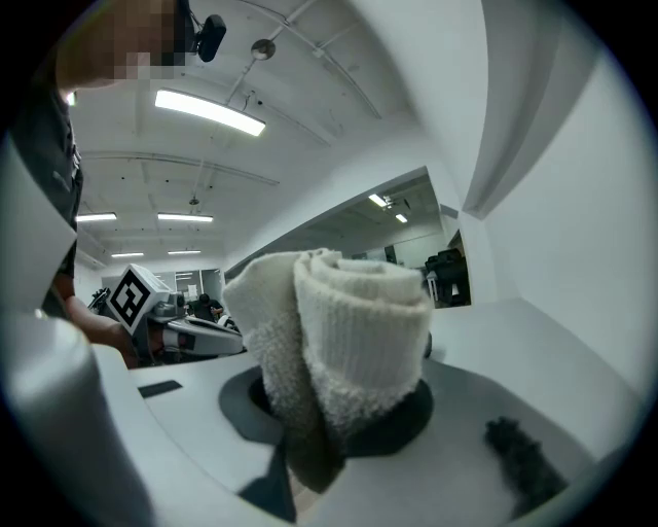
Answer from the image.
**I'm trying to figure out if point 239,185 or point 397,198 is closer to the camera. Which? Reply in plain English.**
Going with point 239,185.

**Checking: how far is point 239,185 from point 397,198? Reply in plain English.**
Somewhere around 4.11 metres.

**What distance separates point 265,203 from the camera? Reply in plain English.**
The camera is 3.67 metres from point 265,203.

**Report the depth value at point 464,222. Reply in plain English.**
Roughly 1.20 metres.

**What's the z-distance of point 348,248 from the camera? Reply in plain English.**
6.48 metres from the camera.

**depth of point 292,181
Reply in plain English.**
Point 292,181 sits about 2.96 metres away.

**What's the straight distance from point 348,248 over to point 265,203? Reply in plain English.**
They're about 3.81 metres apart.

